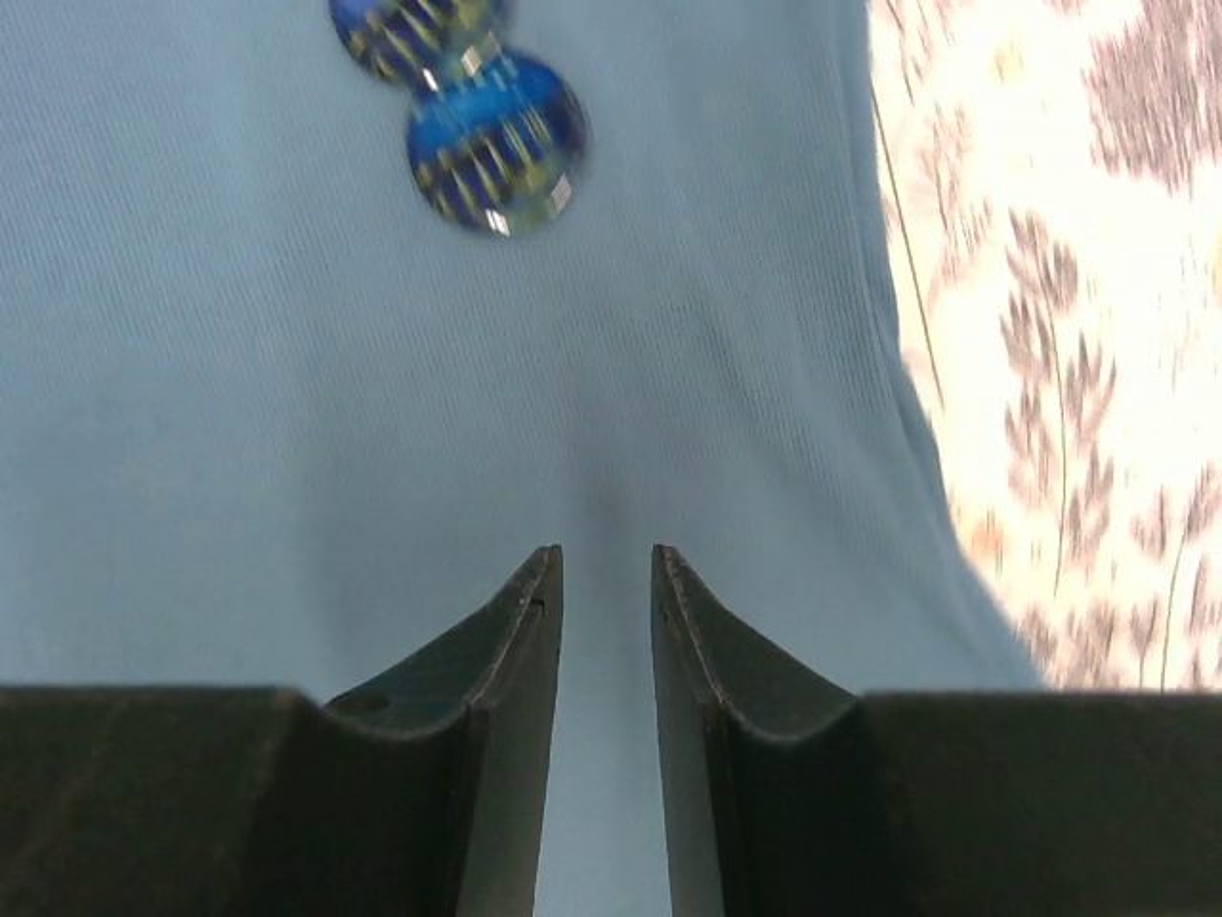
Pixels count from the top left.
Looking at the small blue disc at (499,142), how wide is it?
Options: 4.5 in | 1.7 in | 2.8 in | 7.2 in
1.7 in

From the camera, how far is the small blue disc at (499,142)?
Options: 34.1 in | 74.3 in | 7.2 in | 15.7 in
7.2 in

